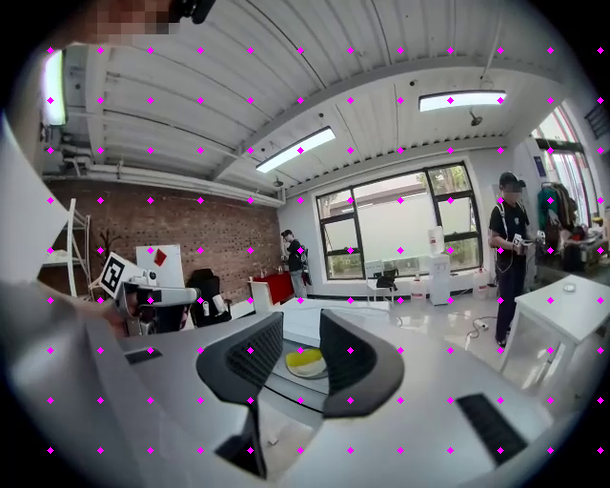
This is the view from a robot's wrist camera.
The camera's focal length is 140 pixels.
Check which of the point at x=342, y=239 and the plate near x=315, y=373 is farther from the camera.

point at x=342, y=239

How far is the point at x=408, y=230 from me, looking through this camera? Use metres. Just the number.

2.59

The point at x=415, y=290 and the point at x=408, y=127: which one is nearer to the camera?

point at x=408, y=127

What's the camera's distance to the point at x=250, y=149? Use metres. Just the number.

1.68

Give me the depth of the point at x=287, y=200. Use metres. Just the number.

3.84

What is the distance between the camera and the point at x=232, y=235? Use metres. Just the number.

2.74

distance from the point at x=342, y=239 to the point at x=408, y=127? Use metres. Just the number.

2.56

